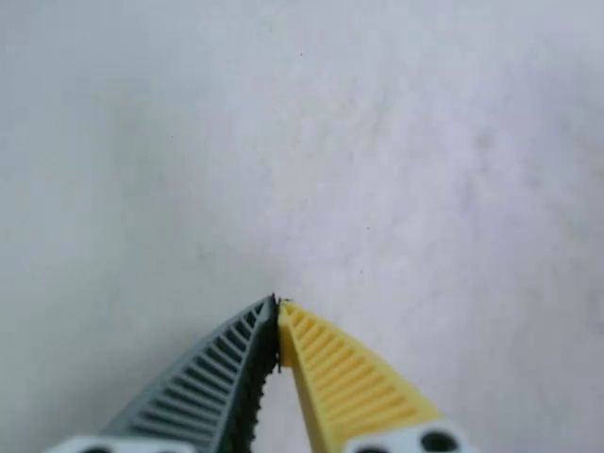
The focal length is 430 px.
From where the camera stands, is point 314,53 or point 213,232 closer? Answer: Point 213,232
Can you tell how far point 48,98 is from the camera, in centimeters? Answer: About 18.8 centimetres
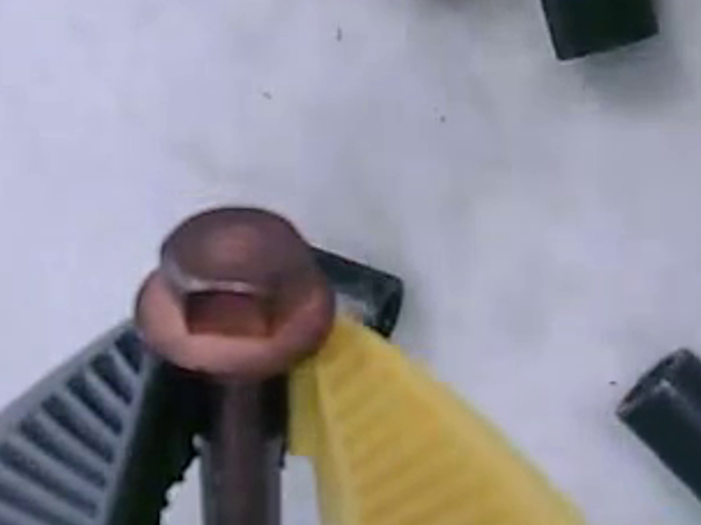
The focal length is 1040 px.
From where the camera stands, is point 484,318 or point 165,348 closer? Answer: Point 165,348
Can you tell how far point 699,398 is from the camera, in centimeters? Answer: About 19.1 centimetres
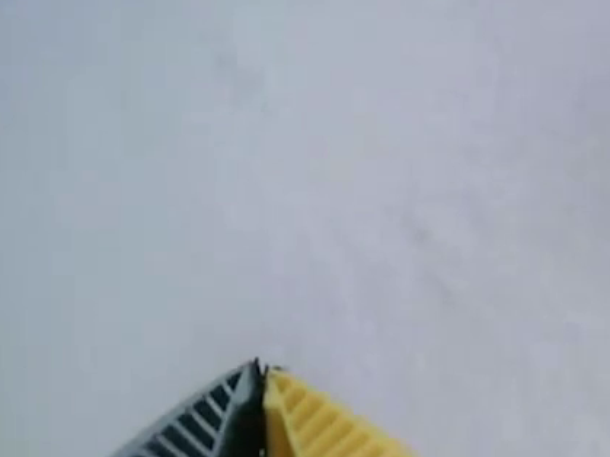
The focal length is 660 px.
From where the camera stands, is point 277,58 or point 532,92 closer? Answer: Point 532,92
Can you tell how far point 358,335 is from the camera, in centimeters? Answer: About 23.1 centimetres
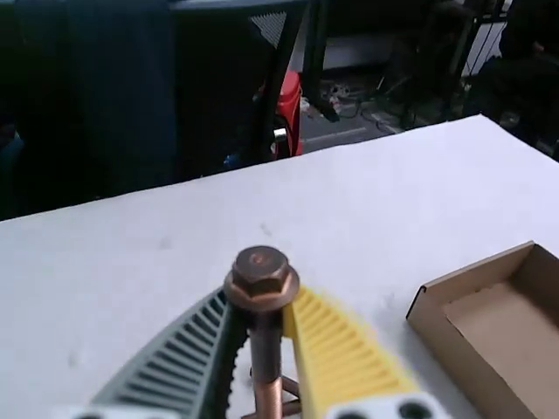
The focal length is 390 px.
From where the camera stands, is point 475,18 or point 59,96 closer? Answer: Point 59,96
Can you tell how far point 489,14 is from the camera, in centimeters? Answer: About 180.6 centimetres
